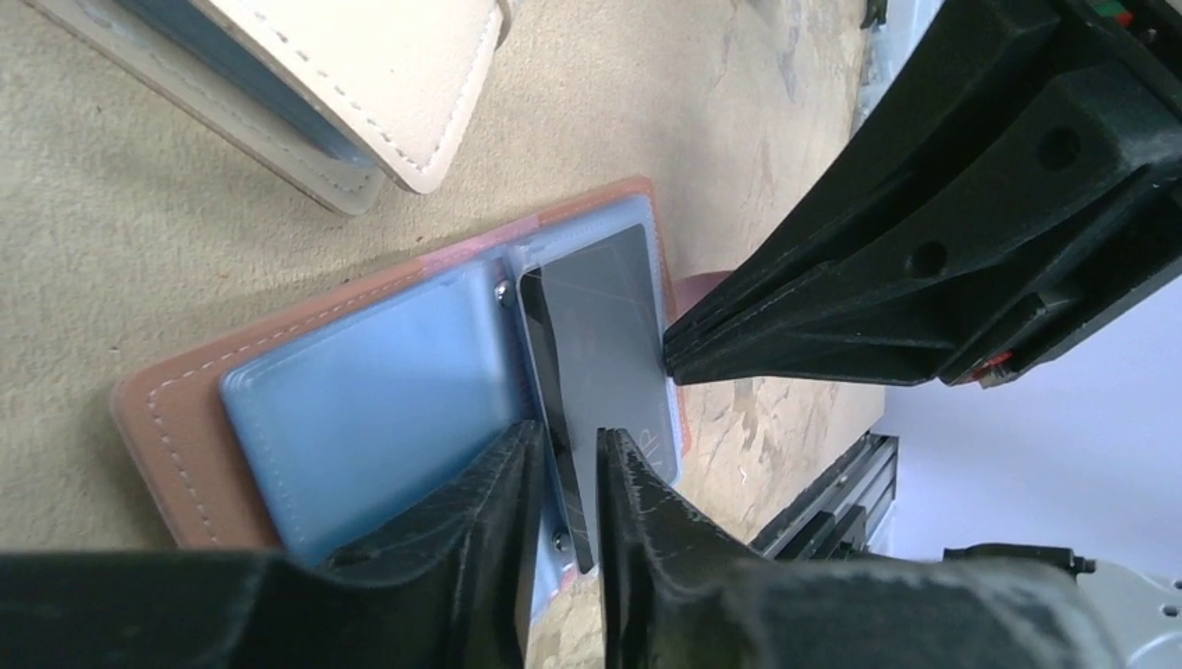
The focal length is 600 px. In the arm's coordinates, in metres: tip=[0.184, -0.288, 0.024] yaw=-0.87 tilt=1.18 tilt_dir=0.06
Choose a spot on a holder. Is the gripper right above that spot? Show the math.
Holder: pixel (377, 70)
Spot straight below the gripper: (559, 435)
Offset right in the picture ~ -0.066 m
Offset up in the picture ~ 0.063 m
Picture right, in the arm's axes = (cos(yaw), sin(yaw)) = (cos(-0.87), sin(-0.87)) = (0.645, -0.764)
Picture up, in the arm's axes = (-sin(yaw), cos(yaw)) = (0.764, 0.645)
Move = offset right * picture right + offset up * picture up = -0.066 * (0.645, -0.764) + 0.063 * (0.764, 0.645) = (0.006, 0.091) m
Target = tip + move = (0.184, -0.288) + (0.006, 0.091) = (0.190, -0.197) m
Distance to move = sqrt(0.006**2 + 0.091**2) = 0.091 m
Lined up (within 0.02 m)? 0.091 >= 0.02, so no
